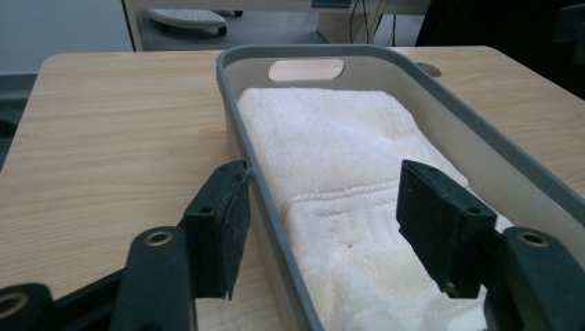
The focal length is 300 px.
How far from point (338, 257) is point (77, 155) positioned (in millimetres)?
251

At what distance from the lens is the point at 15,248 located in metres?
0.206

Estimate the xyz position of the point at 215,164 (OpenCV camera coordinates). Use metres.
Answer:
(-0.074, -0.001, 0.288)

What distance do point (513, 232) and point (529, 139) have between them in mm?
429

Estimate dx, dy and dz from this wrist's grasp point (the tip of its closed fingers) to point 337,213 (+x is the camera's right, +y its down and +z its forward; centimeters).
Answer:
(1.8, 2.2, 7.4)

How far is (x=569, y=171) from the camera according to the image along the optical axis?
0.361 m

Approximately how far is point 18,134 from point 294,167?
0.273 meters

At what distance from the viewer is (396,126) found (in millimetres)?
278

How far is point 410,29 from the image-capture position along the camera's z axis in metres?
1.806

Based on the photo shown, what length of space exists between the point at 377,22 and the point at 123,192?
5.307 feet

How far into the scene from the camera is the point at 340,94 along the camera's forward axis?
0.288 m

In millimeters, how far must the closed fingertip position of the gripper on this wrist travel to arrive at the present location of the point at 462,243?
54

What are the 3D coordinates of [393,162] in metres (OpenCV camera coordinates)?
(0.074, -0.003, 0.219)

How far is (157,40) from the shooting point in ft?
5.313

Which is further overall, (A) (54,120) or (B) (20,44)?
(B) (20,44)

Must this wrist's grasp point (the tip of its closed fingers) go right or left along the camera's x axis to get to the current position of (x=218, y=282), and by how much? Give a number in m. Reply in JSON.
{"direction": "left", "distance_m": 0.028}

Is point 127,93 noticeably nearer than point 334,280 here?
No

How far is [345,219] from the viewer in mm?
189

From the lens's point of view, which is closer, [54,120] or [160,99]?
[54,120]

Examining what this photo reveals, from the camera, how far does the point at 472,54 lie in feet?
1.943

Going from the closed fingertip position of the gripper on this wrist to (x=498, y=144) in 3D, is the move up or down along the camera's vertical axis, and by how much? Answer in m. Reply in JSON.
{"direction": "up", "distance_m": 0.024}

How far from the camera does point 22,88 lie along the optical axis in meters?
1.137

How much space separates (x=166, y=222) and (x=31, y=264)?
0.087 metres

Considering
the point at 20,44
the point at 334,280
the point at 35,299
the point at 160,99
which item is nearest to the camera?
the point at 35,299

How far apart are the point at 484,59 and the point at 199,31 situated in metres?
1.624

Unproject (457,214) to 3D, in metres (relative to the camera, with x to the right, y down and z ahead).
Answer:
(0.039, 0.012, 0.071)

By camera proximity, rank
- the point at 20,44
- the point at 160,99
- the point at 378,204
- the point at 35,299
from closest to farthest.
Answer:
the point at 35,299
the point at 378,204
the point at 160,99
the point at 20,44
